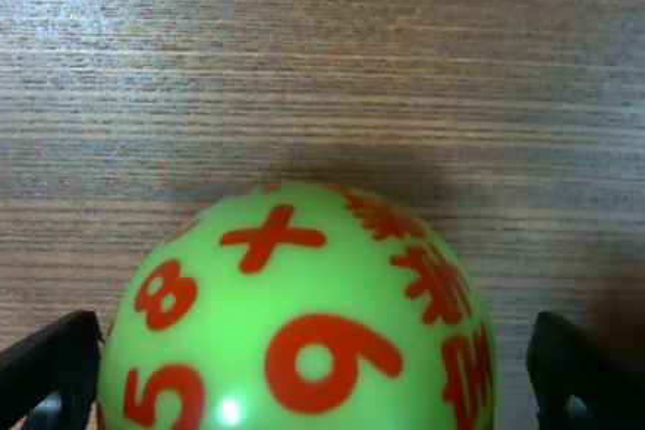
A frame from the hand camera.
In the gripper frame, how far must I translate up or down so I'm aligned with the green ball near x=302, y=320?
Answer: 1.3 inches up
